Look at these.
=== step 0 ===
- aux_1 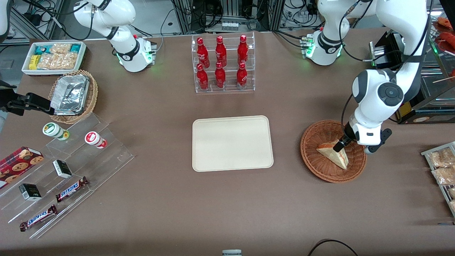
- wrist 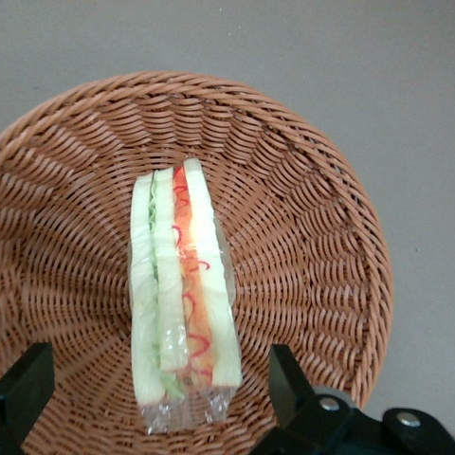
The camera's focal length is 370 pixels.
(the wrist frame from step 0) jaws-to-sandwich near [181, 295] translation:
7 mm to the right, 18 mm up and 22 mm forward.
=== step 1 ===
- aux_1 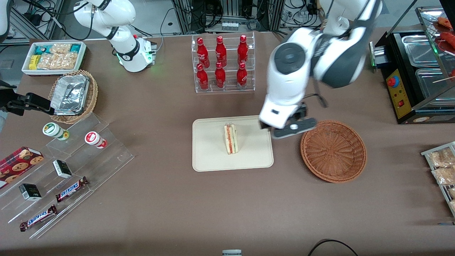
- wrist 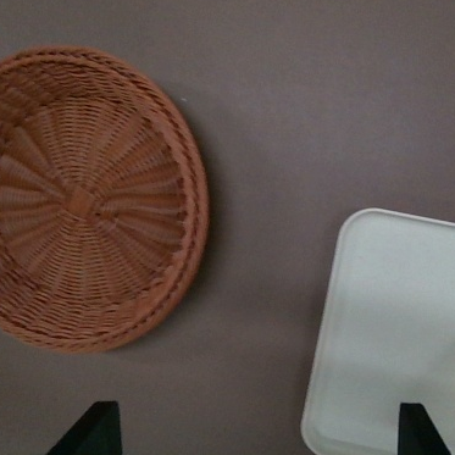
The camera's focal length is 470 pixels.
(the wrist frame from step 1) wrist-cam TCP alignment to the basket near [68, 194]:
226 mm to the left and 61 mm up.
